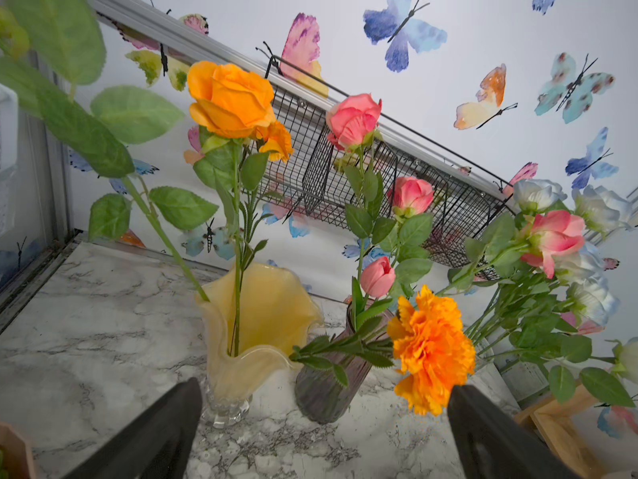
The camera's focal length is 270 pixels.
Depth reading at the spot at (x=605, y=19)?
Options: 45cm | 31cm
45cm
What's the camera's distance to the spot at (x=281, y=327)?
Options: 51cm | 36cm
36cm
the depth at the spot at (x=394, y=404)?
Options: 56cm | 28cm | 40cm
56cm
